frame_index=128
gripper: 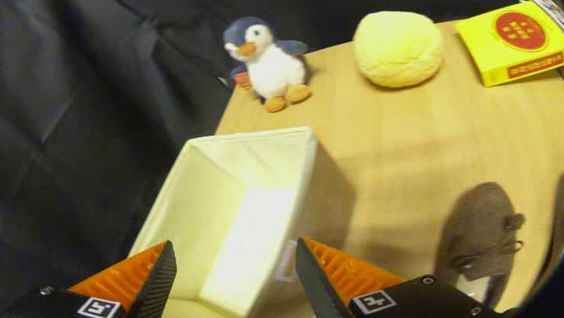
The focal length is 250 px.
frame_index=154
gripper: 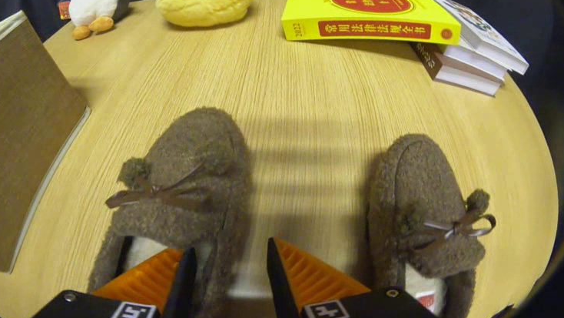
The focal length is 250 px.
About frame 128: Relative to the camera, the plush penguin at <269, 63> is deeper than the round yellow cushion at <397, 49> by 14.6 centimeters.
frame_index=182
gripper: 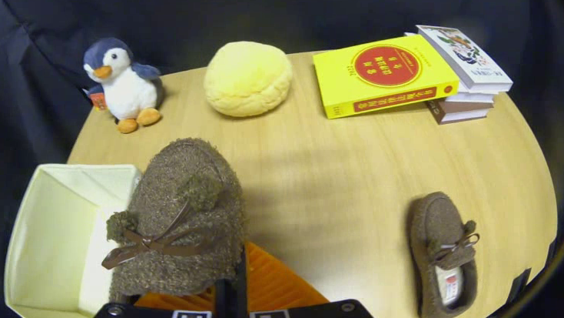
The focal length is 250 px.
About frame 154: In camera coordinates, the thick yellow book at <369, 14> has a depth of 28.0 centimeters.
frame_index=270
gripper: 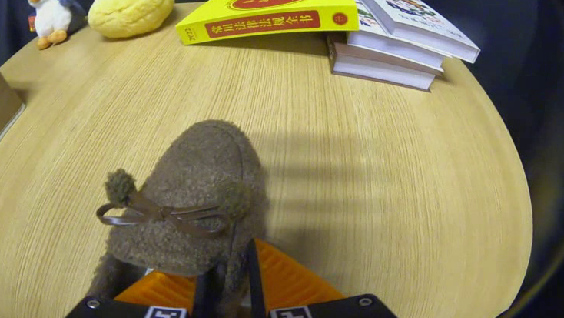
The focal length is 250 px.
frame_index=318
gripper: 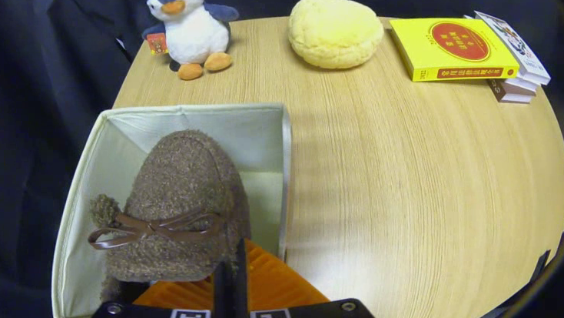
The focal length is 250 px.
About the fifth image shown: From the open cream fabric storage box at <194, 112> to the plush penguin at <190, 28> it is 27.2 centimeters.
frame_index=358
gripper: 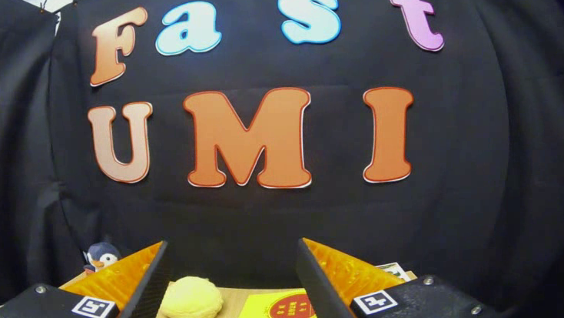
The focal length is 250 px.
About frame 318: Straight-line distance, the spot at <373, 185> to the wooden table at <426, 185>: 8.7 centimeters.
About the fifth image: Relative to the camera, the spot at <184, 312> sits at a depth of 6.6 centimeters.
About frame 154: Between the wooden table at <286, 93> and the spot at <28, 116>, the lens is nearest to the spot at <28, 116>.
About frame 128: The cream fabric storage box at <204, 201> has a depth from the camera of 36.4 centimeters.
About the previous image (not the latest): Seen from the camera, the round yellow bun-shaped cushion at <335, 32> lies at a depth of 34.2 centimeters.
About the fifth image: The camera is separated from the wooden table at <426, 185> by 33.3 centimeters.
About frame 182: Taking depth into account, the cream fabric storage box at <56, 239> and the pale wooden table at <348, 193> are 46.1 centimeters apart.
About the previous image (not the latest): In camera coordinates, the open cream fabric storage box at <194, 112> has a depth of 21.1 centimeters.
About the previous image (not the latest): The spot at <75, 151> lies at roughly 67.7 centimeters from the camera.
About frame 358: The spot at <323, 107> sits 71.9 centimeters from the camera.
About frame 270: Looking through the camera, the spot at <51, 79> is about 28.7 centimeters away.
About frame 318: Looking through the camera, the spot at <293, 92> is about 41.6 centimeters away.
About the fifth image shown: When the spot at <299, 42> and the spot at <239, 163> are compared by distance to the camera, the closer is the spot at <239, 163>.
